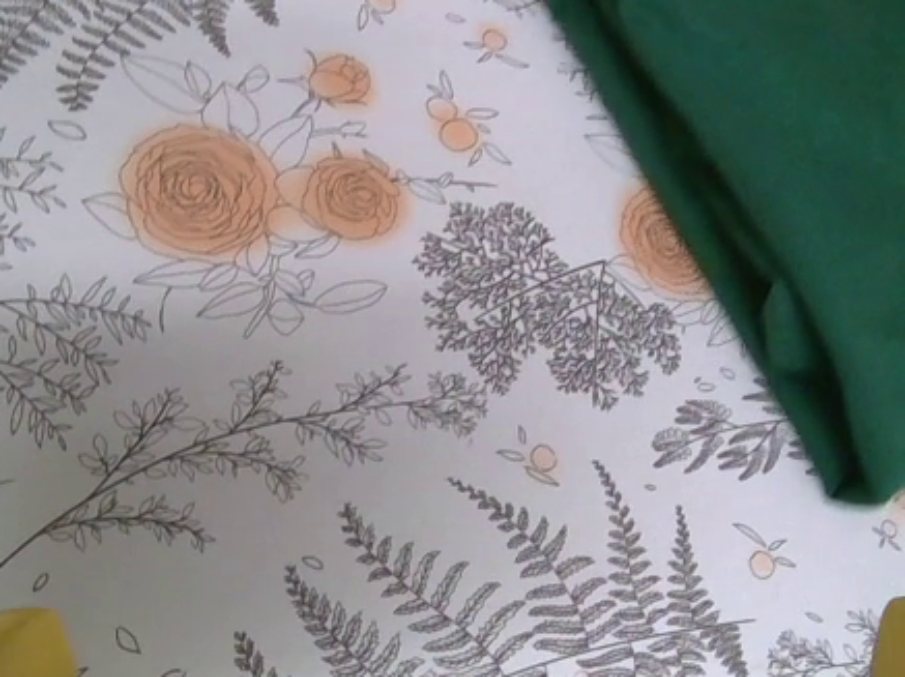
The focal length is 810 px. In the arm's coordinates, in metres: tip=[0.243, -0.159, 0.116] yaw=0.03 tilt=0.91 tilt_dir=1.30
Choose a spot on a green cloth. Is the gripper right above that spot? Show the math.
Green cloth: at (856, 94)
Where the gripper would land: (310, 665)
Error right in the picture ≈ 0.178 m
Error up in the picture ≈ 0.186 m
Picture right, in the arm's axes = (cos(yaw), sin(yaw)) = (cos(0.03), sin(0.03)) = (1.000, 0.030)
Picture up, in the arm's axes = (-sin(yaw), cos(yaw)) = (-0.030, 1.000)
Move = error right · picture right + error up · picture up = 0.178 · (1.000, 0.030) + 0.186 · (-0.030, 1.000) = (0.172, 0.191) m
New position = tip + move = (0.243, -0.159) + (0.172, 0.191) = (0.415, 0.032) m
Length of the move = √(0.172² + 0.191²) = 0.257 m
Lined up (within 0.02 m)? 0.257 ≥ 0.02, so no
